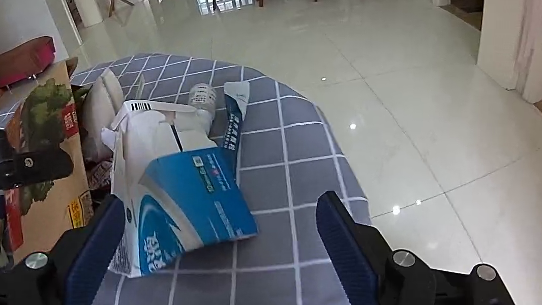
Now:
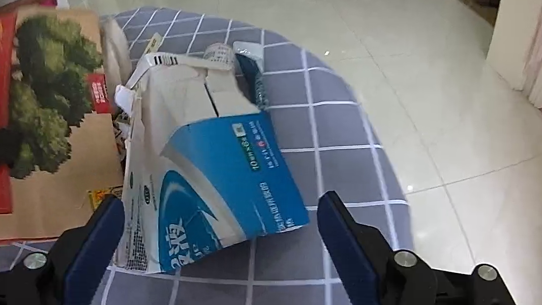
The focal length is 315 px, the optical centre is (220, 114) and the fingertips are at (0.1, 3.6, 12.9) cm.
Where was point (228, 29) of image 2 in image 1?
[212, 69]
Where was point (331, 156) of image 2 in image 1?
[299, 168]
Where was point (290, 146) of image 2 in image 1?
[264, 162]
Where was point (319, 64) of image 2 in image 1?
[290, 92]
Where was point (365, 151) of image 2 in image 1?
[328, 160]
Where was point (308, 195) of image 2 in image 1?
[276, 202]
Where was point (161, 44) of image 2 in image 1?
[155, 87]
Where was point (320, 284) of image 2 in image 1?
[291, 267]
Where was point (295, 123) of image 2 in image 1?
[268, 143]
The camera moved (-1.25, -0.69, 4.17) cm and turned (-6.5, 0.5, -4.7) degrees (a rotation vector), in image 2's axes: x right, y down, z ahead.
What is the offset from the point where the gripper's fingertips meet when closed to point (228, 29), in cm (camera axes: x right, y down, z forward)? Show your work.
Match in image 1: (212, 69)
Lens distortion: too large to triangulate
Estimated depth ≈ 29.0 cm
Right of the camera ≈ 0.7 cm
Down from the camera ≈ -8.0 cm
Offset = (right, down, depth) - fingertips = (0.7, -8.0, 29.0) - (0.1, 3.6, 12.9) = (0.6, -11.6, 16.1) cm
Would closing now pinch that exact spot? no
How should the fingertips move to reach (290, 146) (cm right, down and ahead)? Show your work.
Match in image 1: (264, 162)
Lens distortion: small
Without the rotation = (264, 162) rotated by (6.5, -0.5, 4.7) degrees = (258, 129)
Disparity in x = 258 - 290 = -32 px
Pixels from centre = 258 - 220 = 38 px
Depth = (focal length × move right - pixels from centre × move ahead) / disparity = (315 × (-1.25) - 38 × 4.17) / (-32) = (-393.75 - 158.46) / (-32) = -552.21 / (-32) = 17.3 cm
Right of the camera = (x - centre x) × depth / focal length = (290 - 220) × 17.3 / 315 = 3.8 cm
Down from the camera = (y - centre y) × depth / focal length = (146 - 114) × 17.3 / 315 = 1.8 cm
Offset = (right, down, depth) - fingertips = (3.8, 1.8, 17.3) - (0.1, 3.6, 12.9) = (3.7, -1.8, 4.4) cm
Would closing now pinch that exact spot? no
